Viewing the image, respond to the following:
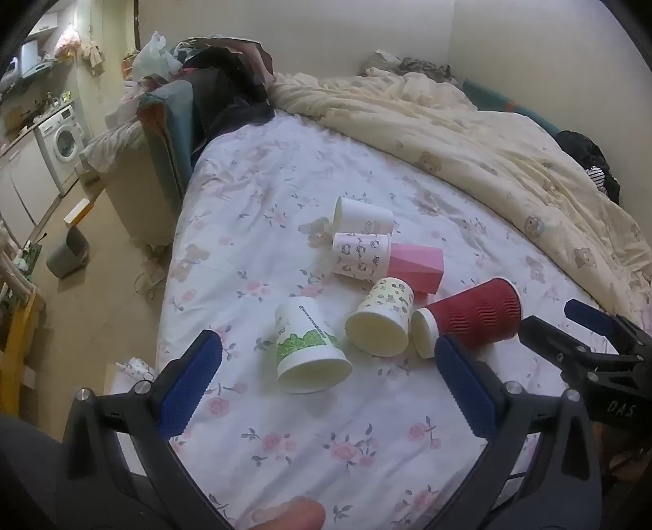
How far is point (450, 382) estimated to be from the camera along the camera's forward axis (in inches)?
3.39

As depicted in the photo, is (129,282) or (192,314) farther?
(129,282)

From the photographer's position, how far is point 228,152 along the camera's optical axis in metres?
0.522

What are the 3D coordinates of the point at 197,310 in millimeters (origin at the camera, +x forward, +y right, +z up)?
(265, -155, -58)

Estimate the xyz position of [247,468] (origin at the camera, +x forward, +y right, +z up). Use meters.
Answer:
(0.163, -0.074, -0.189)

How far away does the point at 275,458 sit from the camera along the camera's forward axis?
0.581 feet

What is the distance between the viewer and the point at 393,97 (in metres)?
1.002

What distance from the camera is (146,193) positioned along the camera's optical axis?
0.635m

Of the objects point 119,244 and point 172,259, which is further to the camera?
point 119,244

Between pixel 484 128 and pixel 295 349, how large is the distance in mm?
980

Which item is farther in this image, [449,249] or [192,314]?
[449,249]

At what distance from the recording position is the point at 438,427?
0.694ft

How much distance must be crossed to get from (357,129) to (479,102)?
1.041 m

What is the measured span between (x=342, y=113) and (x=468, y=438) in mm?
787

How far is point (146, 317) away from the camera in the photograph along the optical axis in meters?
0.760

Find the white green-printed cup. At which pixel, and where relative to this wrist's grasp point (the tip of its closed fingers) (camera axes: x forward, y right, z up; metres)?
(308, 347), offset (0.073, -0.016, -0.037)

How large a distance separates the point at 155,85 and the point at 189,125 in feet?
1.236

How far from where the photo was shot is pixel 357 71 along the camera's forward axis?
1.245 m
